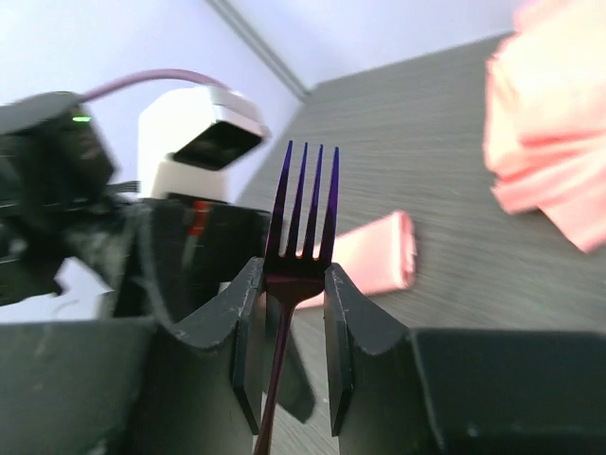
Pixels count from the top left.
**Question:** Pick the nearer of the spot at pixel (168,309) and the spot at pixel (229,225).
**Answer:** spot at pixel (168,309)

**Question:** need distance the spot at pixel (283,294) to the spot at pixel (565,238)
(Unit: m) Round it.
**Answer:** 0.28

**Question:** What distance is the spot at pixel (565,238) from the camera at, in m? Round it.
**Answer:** 0.31

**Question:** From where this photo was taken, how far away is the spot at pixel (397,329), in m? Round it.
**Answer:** 0.08

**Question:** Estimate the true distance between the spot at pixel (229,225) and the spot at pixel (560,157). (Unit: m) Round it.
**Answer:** 0.29

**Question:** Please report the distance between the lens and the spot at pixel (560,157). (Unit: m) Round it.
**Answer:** 0.32

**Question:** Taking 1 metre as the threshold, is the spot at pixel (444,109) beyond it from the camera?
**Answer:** no

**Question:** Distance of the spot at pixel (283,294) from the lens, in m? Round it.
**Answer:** 0.14

